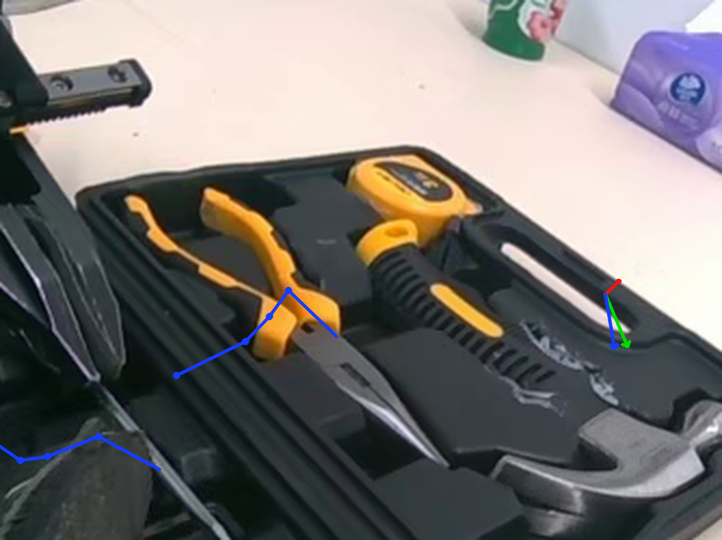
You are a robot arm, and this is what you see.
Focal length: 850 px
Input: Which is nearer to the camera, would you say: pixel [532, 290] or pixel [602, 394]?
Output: pixel [602, 394]
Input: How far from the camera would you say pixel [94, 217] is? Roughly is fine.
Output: 31 centimeters
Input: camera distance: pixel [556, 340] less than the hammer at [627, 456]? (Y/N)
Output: N
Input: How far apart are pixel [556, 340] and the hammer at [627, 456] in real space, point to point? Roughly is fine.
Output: 6 centimeters
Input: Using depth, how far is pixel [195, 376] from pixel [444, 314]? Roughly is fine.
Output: 10 centimeters
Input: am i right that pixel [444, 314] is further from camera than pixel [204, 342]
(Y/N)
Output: Y
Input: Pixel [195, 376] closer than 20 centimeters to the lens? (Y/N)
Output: N
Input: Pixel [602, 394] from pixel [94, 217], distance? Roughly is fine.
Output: 19 centimeters
